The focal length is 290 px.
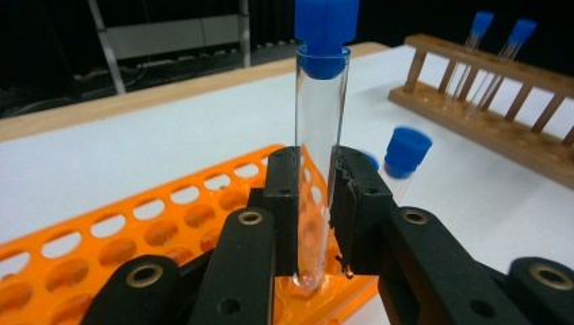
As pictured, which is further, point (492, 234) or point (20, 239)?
point (492, 234)

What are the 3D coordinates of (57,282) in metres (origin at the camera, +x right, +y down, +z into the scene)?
(-0.110, 0.057, 0.140)

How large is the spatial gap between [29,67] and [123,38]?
434mm

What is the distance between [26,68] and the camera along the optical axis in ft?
4.471

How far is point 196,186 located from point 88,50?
2.053 metres

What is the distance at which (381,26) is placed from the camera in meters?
1.268

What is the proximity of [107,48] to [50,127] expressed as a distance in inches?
51.13

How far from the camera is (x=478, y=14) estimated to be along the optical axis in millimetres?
300

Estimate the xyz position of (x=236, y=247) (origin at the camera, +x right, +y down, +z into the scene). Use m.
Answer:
(-0.011, 0.018, 0.061)

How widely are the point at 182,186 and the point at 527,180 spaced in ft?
1.063

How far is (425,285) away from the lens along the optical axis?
53mm

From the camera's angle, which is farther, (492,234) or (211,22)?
(211,22)

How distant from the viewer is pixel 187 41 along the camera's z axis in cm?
164.0

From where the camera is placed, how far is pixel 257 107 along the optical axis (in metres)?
0.378

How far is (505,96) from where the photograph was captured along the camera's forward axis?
44.0cm

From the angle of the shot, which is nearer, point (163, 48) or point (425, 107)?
point (425, 107)

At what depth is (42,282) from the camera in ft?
0.451
